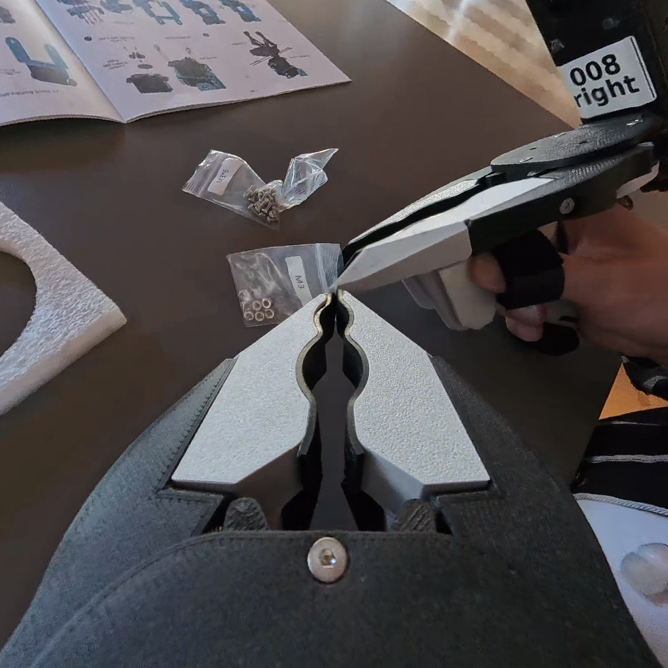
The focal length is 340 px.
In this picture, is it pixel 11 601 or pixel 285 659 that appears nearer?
pixel 285 659

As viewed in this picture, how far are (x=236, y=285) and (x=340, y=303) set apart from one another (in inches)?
3.50

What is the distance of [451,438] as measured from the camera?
0.07 metres

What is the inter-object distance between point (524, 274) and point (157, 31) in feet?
1.17

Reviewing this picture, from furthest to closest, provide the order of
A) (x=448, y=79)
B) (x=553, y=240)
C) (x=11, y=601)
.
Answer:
(x=448, y=79) → (x=553, y=240) → (x=11, y=601)

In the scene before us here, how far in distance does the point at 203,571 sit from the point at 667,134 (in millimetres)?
208

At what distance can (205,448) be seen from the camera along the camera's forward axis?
0.237 ft

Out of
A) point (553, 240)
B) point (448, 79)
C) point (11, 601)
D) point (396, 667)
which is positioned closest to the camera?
point (396, 667)

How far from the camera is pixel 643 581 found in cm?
12.6

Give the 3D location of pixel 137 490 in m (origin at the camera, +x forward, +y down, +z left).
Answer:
(0.065, 0.029, 0.037)

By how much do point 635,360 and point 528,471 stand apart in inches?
7.69

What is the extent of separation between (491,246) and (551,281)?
38 mm

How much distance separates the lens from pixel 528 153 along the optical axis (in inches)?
6.65

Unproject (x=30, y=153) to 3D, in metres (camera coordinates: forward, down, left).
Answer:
(0.201, -0.109, 0.182)

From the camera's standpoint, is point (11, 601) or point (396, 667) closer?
point (396, 667)

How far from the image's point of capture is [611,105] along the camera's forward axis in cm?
15.6

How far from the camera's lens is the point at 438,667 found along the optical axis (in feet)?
0.14

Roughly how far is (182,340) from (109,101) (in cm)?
19.4

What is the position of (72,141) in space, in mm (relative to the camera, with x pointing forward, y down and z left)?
(213, -123, 166)

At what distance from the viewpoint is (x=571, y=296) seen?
16.1 centimetres

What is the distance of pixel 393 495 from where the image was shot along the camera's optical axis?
0.228 ft

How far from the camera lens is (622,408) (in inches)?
44.99

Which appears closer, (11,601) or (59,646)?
(59,646)
